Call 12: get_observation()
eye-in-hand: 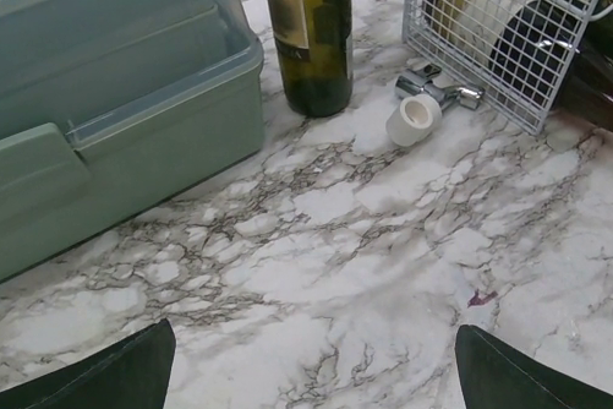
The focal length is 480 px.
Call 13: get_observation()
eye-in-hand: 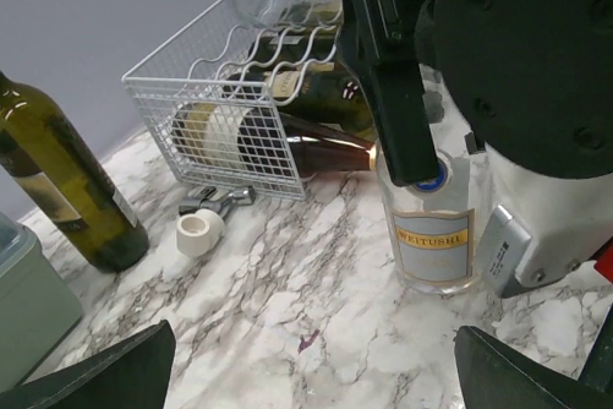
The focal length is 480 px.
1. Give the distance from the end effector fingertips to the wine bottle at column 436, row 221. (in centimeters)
23.4
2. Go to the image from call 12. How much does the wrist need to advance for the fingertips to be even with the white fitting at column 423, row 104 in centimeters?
31.9
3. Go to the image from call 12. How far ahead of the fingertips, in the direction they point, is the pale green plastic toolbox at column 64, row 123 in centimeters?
22.4
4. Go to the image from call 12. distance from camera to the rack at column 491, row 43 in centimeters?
46.7
